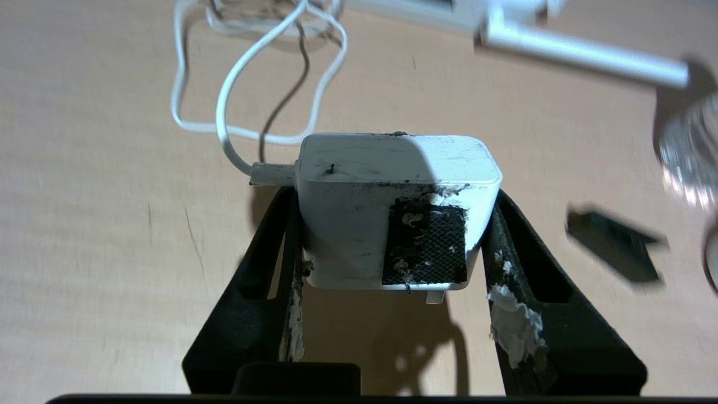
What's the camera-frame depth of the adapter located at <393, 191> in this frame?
Around 3.9 inches.
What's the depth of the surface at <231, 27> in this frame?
Around 10.2 inches.
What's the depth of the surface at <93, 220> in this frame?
Around 7.9 inches.
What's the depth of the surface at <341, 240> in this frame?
Around 4.3 inches.
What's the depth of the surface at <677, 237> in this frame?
Around 9.9 inches.
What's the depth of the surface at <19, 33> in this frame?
Around 9.2 inches.
